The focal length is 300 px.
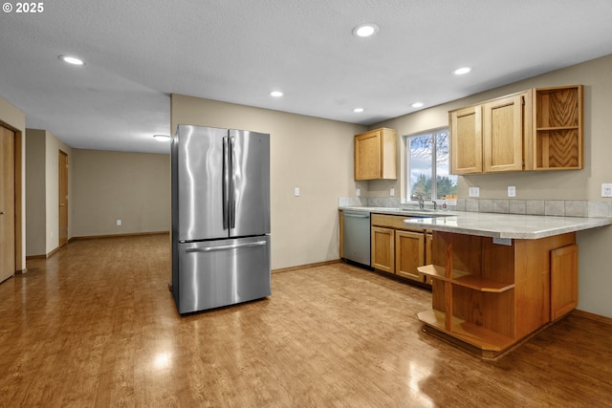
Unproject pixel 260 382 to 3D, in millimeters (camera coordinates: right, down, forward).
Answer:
(-275, 1082, 1840)

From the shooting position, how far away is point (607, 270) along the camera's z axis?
2672 mm

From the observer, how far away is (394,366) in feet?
6.55

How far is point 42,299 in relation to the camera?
3320 mm

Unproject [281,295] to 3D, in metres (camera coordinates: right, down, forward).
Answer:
(-0.28, 1.04, 3.44)

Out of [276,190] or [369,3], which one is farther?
[276,190]

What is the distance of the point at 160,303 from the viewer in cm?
325

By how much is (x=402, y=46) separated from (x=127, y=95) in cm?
315

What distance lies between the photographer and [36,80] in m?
3.20

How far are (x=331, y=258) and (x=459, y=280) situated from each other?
278cm

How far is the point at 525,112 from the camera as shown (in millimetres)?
2936

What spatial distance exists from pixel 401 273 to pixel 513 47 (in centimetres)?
261

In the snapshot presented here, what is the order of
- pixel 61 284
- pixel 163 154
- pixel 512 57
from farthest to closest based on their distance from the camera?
pixel 163 154, pixel 61 284, pixel 512 57

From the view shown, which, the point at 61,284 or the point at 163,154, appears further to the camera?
the point at 163,154

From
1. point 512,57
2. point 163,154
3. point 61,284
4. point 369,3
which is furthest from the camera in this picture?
point 163,154

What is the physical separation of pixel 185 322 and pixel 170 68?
237 centimetres

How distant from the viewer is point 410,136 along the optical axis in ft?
15.3

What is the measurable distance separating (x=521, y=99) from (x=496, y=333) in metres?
2.21

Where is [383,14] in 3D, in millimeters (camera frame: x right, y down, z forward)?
(533, -1294, 2078)

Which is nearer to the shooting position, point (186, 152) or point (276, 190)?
point (186, 152)

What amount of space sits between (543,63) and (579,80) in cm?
37

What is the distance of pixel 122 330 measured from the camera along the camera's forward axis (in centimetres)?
259

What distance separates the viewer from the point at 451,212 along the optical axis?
11.9 feet
